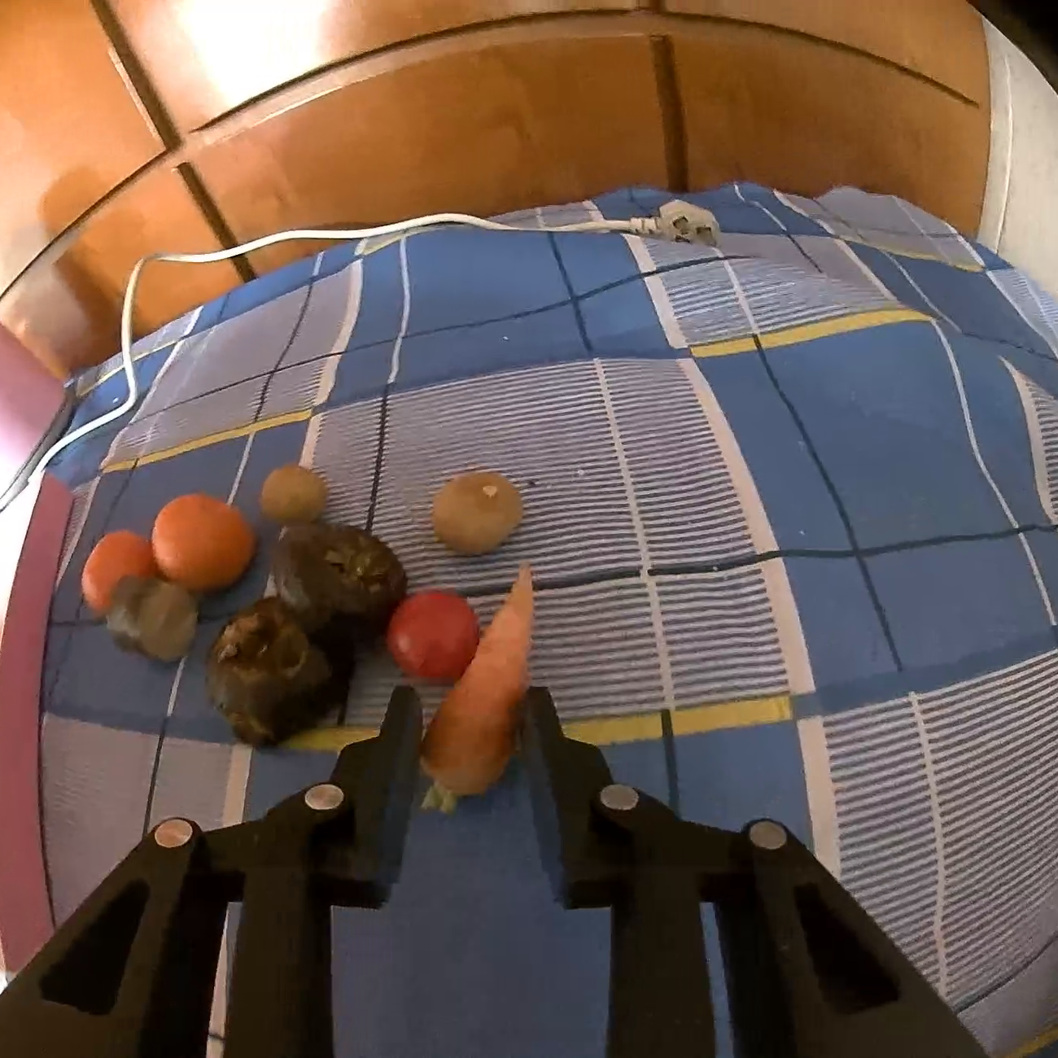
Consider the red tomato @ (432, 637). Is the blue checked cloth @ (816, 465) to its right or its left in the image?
right
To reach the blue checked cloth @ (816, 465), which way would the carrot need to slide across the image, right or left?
right
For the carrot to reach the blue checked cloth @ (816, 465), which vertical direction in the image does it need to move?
up
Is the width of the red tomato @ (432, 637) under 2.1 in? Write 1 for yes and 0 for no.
1
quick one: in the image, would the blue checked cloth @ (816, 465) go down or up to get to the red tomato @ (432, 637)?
down
